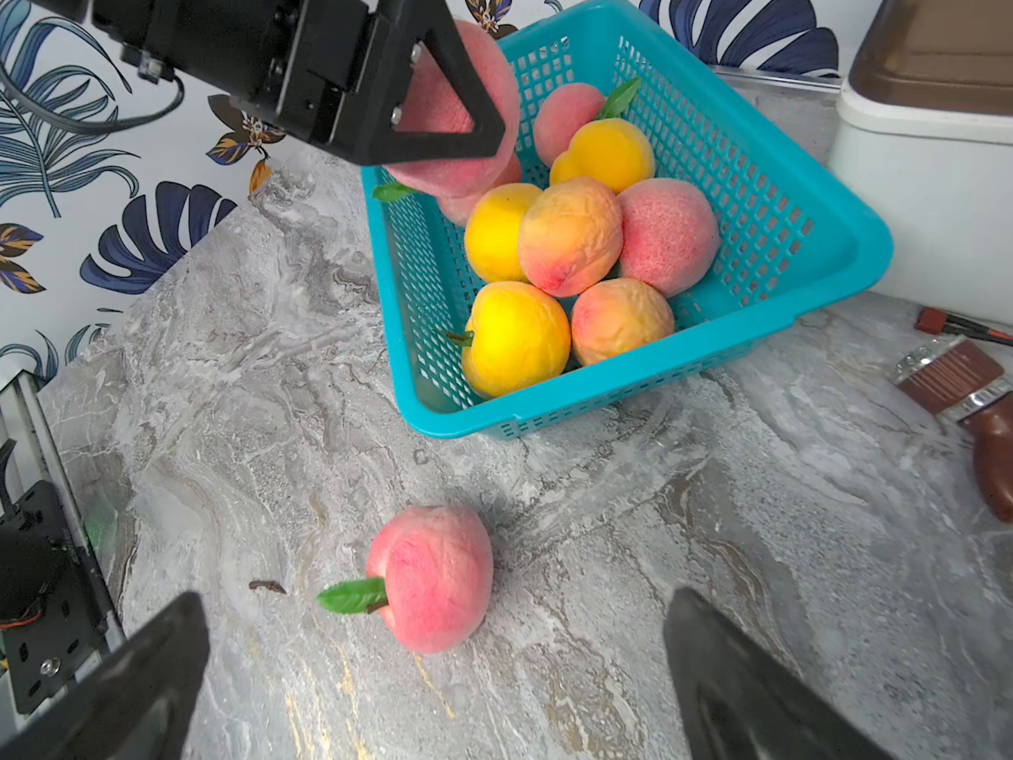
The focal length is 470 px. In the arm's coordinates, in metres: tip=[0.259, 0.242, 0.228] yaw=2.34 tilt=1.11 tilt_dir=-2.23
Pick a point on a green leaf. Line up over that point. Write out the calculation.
Green leaf: at (353, 596)
Spot straight below the gripper: (551, 681)
Offset right in the image: about -0.097 m
Offset up in the image: about 0.034 m
Image right, in the arm's axes = (cos(yaw), sin(yaw)) = (cos(2.34), sin(2.34)) = (-0.696, 0.718)
Image up, in the arm's axes = (-sin(yaw), cos(yaw)) = (-0.718, -0.696)
Move = offset right * image right + offset up * image up = -0.097 * (-0.696, 0.718) + 0.034 * (-0.718, -0.696) = (0.043, -0.093) m
Target = tip + move = (0.259, 0.242) + (0.043, -0.093) = (0.302, 0.149) m
Distance to move = sqrt(0.043^2 + (-0.093)^2) = 0.102 m
Lined up to begin with (within 0.02 m)? 0.102 >= 0.02, so no
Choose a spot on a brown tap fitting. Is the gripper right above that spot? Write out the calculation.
Brown tap fitting: at (948, 374)
Spot straight below the gripper: (551, 681)
Offset right in the image: about 0.233 m
Offset up in the image: about 0.124 m
Image right, in the arm's axes = (cos(yaw), sin(yaw)) = (cos(2.34), sin(2.34)) = (-0.696, 0.718)
Image up, in the arm's axes = (-sin(yaw), cos(yaw)) = (-0.718, -0.696)
Move = offset right * image right + offset up * image up = 0.233 * (-0.696, 0.718) + 0.124 * (-0.718, -0.696) = (-0.251, 0.081) m
Target = tip + move = (0.259, 0.242) + (-0.251, 0.081) = (0.008, 0.323) m
Distance to move = sqrt((-0.251)^2 + 0.081^2) = 0.264 m
Lined up (within 0.02 m)? 0.264 >= 0.02, so no
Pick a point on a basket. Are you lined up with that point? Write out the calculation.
Basket: at (805, 244)
Spot straight below the gripper: (551, 681)
Offset right in the image: about 0.177 m
Offset up in the image: about 0.187 m
Image right, in the arm's axes = (cos(yaw), sin(yaw)) = (cos(2.34), sin(2.34)) = (-0.696, 0.718)
Image up, in the arm's axes = (-sin(yaw), cos(yaw)) = (-0.718, -0.696)
Move = offset right * image right + offset up * image up = 0.177 * (-0.696, 0.718) + 0.187 * (-0.718, -0.696) = (-0.257, -0.003) m
Target = tip + move = (0.259, 0.242) + (-0.257, -0.003) = (0.002, 0.239) m
Distance to move = sqrt((-0.257)^2 + (-0.003)^2) = 0.257 m
Lined up (within 0.02 m)? 0.257 >= 0.02, so no
